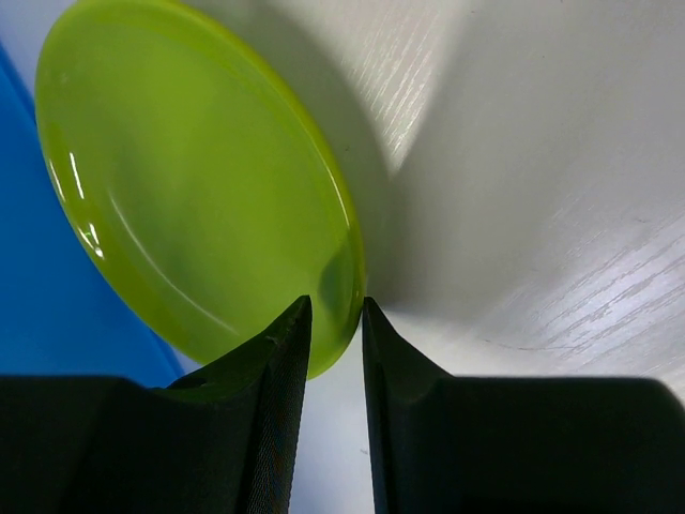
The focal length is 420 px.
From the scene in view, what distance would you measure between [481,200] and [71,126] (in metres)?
0.159

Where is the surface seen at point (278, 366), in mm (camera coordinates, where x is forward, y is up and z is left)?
(95, -25, 16)

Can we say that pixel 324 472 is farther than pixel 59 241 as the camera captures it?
Yes

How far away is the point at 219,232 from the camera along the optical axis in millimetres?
164

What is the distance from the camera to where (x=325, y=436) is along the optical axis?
20.6cm

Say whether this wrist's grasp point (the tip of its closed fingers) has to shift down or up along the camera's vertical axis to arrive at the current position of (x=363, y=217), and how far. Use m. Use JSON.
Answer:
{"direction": "up", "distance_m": 0.031}

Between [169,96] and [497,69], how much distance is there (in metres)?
0.103

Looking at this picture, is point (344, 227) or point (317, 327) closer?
point (344, 227)

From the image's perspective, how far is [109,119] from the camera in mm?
157

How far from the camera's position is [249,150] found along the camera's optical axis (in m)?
0.135

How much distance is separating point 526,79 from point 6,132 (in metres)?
0.205

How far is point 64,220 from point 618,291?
222 millimetres

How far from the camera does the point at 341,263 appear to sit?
0.454 feet

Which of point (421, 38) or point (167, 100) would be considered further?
point (167, 100)

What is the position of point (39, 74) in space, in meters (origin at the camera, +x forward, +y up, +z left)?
(0.151, 0.065, 0.114)

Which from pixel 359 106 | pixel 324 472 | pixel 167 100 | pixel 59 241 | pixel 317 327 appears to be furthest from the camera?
pixel 324 472

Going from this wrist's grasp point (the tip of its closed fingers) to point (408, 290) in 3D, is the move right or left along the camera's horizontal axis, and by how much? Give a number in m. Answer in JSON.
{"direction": "right", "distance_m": 0.025}

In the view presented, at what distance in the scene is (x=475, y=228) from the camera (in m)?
0.119

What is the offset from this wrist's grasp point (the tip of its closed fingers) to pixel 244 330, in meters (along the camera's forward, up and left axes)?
(0.039, -0.015, 0.042)

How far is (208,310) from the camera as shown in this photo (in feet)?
0.638

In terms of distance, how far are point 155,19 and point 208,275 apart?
99 millimetres

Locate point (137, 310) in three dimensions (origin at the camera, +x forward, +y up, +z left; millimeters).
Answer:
(199, -27, 102)

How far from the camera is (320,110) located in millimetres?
124

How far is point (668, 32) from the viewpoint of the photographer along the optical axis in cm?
8.1

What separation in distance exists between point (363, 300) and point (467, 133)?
0.208 ft

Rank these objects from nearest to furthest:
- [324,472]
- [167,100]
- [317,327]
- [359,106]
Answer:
[359,106], [167,100], [317,327], [324,472]

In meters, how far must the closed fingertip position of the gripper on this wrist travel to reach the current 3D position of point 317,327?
0.016
